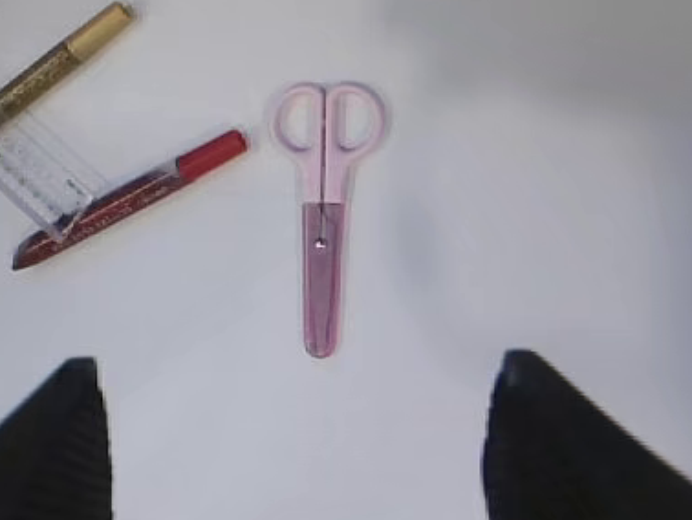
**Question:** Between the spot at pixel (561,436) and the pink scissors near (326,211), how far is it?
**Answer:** 31 centimetres

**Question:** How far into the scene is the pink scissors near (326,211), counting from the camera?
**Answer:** 40 centimetres

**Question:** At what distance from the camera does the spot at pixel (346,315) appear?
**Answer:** 41 centimetres

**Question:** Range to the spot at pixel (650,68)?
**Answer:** 37 centimetres

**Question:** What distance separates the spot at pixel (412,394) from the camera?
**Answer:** 40 centimetres

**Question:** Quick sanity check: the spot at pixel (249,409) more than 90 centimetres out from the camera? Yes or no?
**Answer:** no

